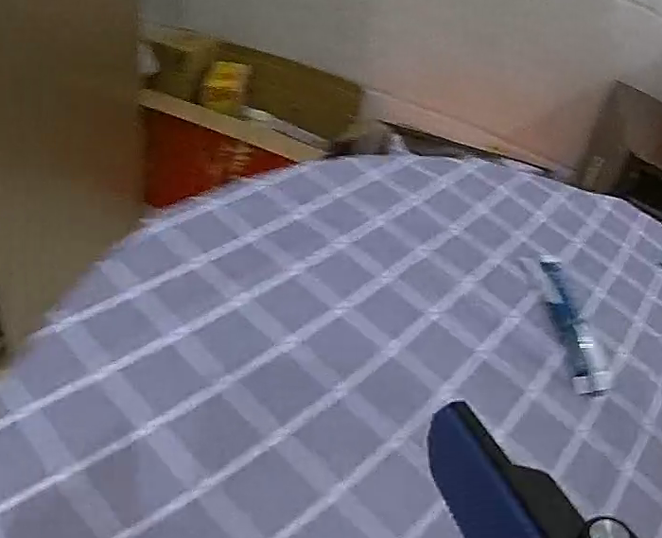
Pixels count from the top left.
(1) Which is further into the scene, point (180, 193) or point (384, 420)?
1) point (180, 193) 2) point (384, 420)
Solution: 1) point (180, 193)
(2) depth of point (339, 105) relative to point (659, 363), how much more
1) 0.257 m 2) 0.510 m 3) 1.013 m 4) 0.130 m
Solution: 3) 1.013 m
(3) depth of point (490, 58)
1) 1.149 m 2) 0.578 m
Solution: 1) 1.149 m
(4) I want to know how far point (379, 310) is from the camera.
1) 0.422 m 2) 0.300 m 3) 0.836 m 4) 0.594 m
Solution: 2) 0.300 m
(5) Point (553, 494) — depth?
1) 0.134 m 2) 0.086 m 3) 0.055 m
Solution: 2) 0.086 m
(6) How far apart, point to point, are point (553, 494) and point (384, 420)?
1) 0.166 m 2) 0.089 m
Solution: 1) 0.166 m
